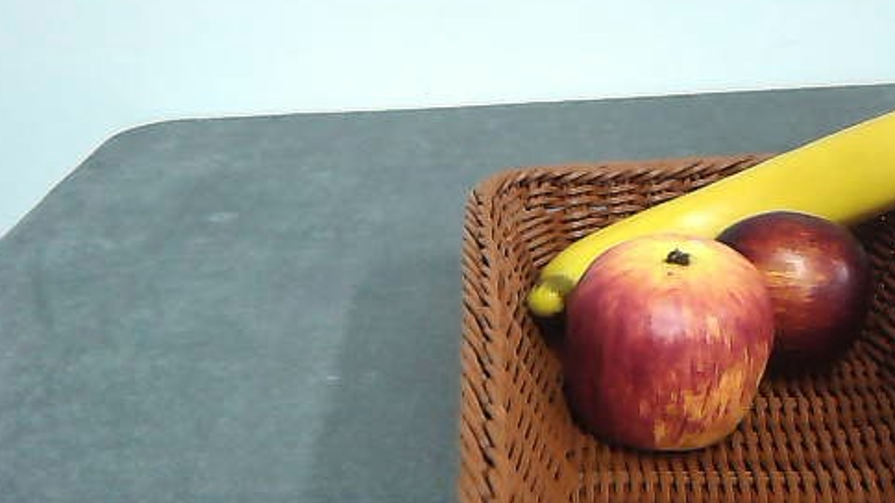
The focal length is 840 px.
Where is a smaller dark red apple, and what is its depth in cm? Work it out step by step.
Location: (810, 257)
Edges: (778, 211), (839, 353)
Span in the image = √((839 - 778)² + (353 - 211)²) = 155 px
Actual span ≈ 5.8 cm
Distance from the camera = focal length × actual span / span in the image = 840 × 5.8 / 155 = 31.4 cm
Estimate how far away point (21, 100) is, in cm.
69.7
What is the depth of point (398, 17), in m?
0.667
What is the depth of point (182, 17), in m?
0.665
